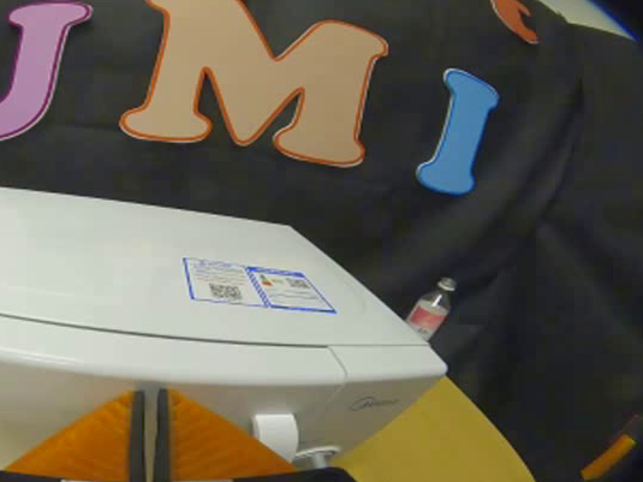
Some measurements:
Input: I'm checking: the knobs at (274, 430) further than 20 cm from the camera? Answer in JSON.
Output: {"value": false}
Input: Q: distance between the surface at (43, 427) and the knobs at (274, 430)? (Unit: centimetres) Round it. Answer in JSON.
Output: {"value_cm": 10}
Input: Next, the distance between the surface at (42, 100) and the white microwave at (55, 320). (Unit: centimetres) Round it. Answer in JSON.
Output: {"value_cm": 43}
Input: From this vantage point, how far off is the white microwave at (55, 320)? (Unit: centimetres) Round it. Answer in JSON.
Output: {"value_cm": 12}
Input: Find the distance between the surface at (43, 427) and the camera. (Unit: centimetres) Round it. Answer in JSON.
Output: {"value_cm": 11}
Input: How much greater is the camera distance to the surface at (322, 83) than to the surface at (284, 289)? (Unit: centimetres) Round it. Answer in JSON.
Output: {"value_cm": 27}
